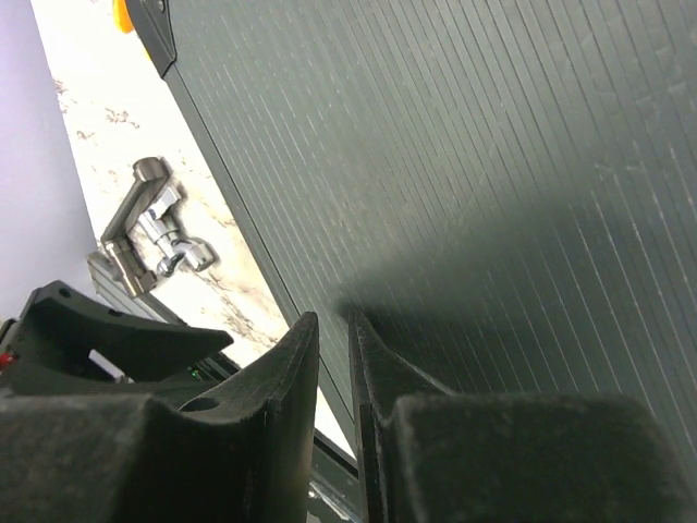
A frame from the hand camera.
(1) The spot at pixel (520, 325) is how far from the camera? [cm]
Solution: approximately 11.7 centimetres
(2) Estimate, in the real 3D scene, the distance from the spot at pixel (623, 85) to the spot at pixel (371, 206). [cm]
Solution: approximately 7.1 centimetres
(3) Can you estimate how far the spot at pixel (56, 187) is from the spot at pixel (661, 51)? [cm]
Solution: approximately 68.4 centimetres
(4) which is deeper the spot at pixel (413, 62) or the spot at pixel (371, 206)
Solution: the spot at pixel (371, 206)
